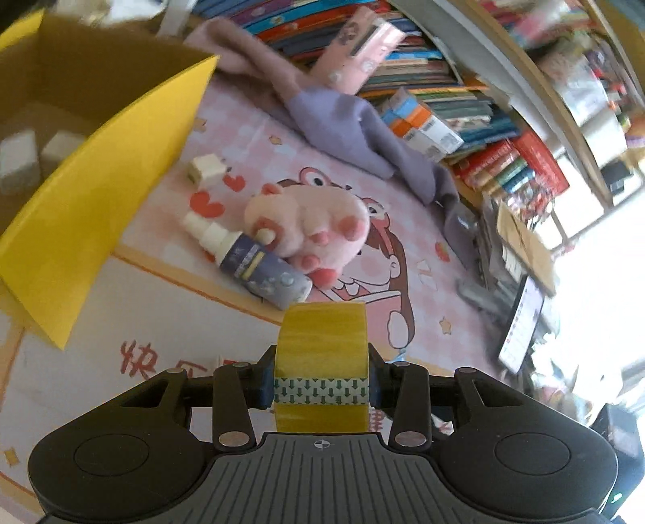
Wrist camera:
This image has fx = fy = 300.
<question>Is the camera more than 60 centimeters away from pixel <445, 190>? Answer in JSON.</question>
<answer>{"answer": false}</answer>
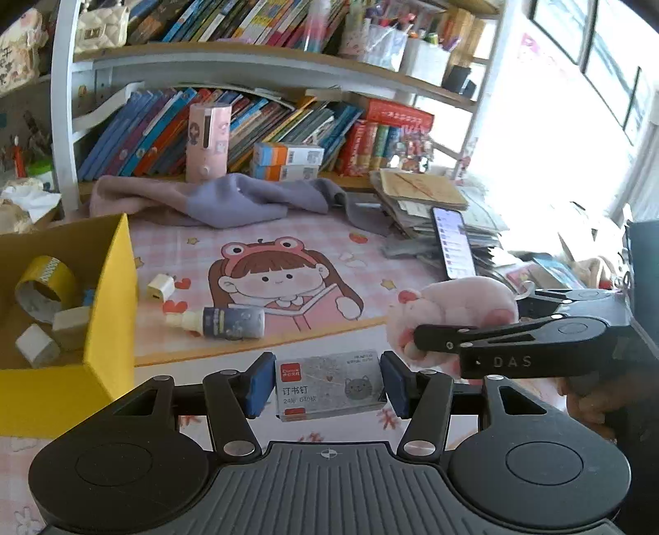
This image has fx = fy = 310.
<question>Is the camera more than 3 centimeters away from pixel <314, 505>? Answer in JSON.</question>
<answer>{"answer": true}</answer>
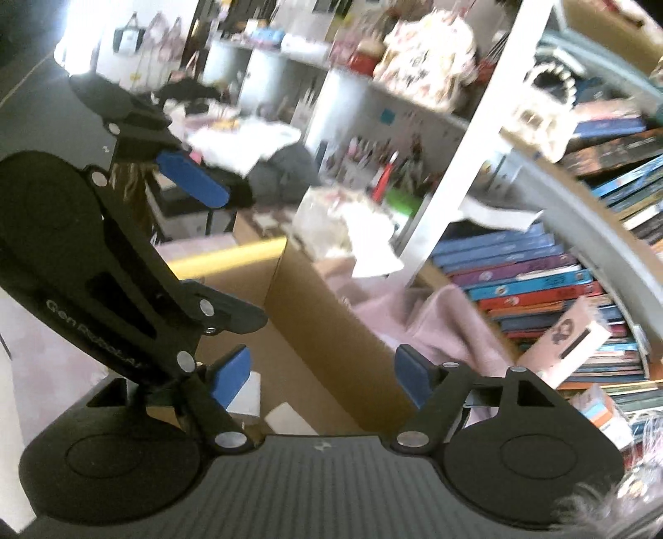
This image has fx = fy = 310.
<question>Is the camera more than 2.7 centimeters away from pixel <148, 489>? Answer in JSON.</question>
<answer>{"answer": true}</answer>
